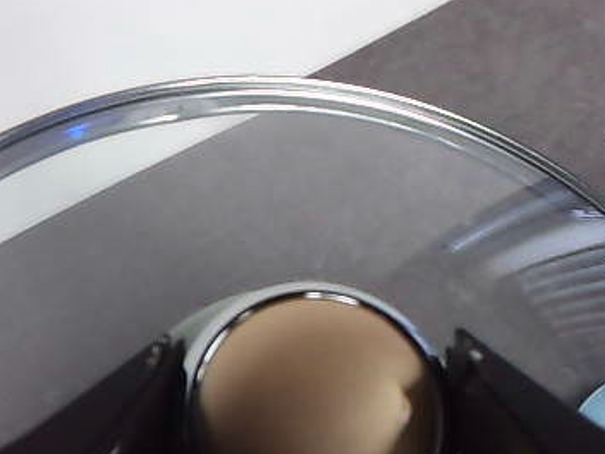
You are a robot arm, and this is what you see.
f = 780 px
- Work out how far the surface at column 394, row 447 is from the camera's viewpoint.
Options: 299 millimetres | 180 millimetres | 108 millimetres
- 108 millimetres
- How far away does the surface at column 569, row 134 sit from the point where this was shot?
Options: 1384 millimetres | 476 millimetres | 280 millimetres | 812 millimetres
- 812 millimetres
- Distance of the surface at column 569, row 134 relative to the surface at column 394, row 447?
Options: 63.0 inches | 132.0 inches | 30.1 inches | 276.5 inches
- 30.1 inches
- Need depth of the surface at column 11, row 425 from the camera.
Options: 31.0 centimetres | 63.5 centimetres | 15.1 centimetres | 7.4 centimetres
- 63.5 centimetres
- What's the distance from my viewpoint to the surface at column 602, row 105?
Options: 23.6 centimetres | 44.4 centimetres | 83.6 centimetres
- 83.6 centimetres
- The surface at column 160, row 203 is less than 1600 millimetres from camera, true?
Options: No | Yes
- Yes
